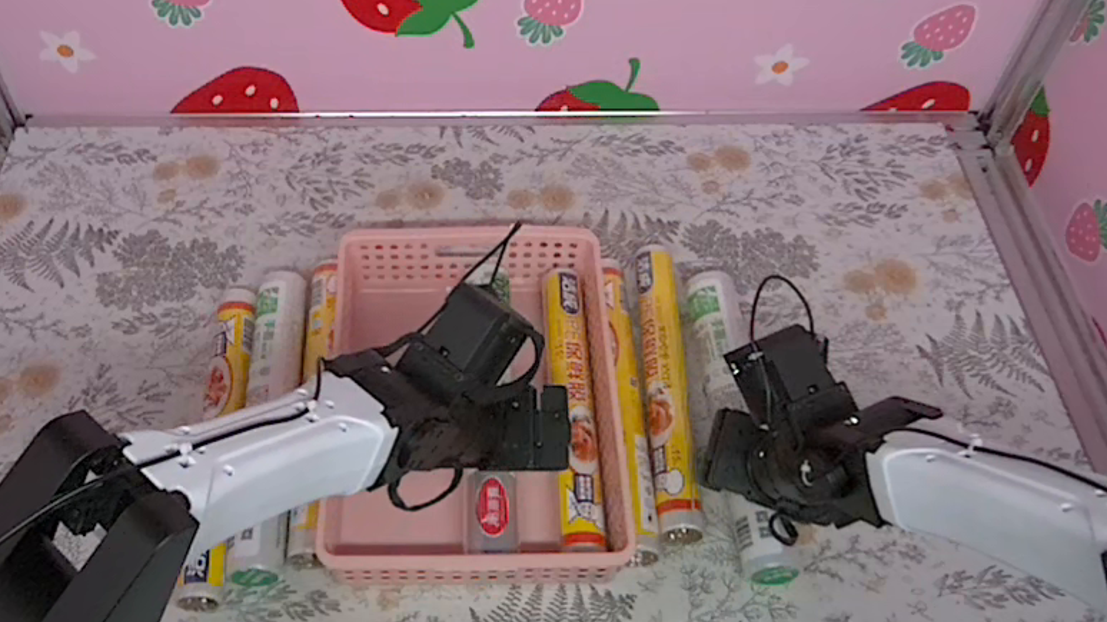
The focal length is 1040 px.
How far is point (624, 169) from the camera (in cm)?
119.4
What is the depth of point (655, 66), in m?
1.217
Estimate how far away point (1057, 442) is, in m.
0.975
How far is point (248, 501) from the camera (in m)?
0.542
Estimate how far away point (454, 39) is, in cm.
118.2
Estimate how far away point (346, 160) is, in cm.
119.9
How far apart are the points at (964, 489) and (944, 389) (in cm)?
47.3
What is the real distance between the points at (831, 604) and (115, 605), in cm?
64.9
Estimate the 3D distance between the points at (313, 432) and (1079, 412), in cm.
81.1
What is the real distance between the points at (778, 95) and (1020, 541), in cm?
78.1
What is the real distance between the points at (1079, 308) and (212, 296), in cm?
92.7
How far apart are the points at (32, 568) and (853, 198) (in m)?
0.956
